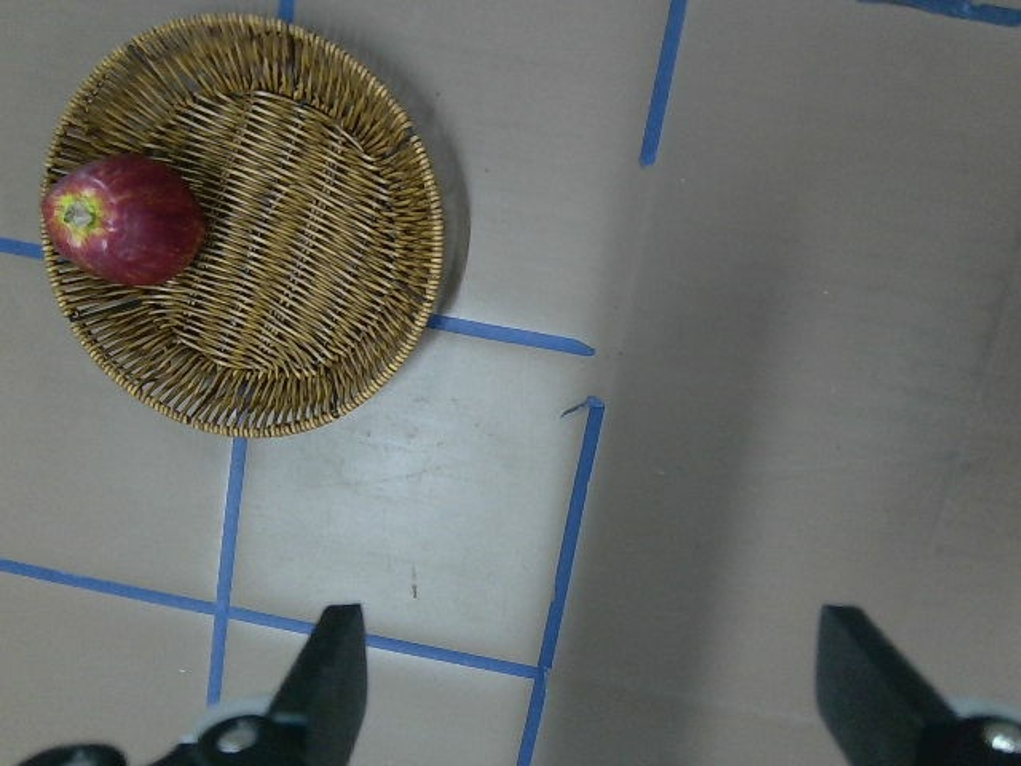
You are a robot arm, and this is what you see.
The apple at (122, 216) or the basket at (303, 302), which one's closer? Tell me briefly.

The apple is in front.

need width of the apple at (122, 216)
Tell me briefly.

That'd be about 3.1 inches.

